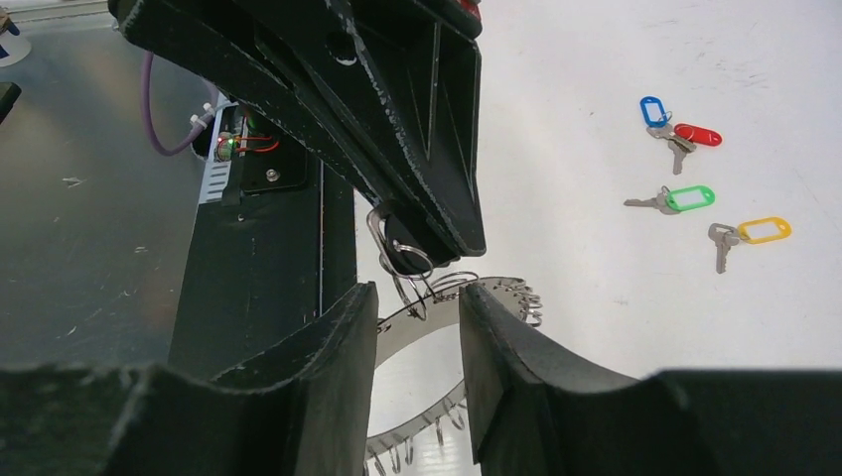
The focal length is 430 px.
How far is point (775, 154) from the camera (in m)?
0.45
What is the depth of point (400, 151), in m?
0.13
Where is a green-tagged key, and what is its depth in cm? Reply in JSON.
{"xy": [694, 197], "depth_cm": 42.0}
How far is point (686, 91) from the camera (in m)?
0.50
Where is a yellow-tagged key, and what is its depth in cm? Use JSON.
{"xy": [764, 230], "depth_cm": 39.9}
